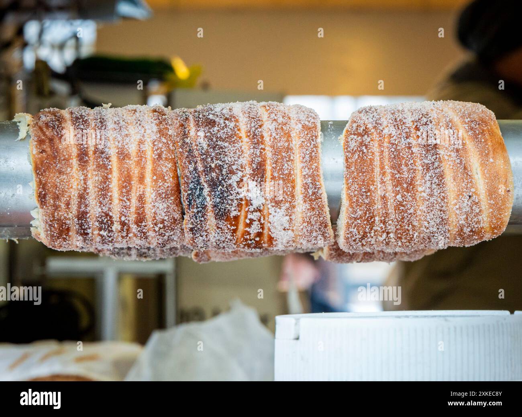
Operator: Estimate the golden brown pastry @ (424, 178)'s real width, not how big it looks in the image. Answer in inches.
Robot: 4.1
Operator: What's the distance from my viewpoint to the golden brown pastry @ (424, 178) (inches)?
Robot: 17.8
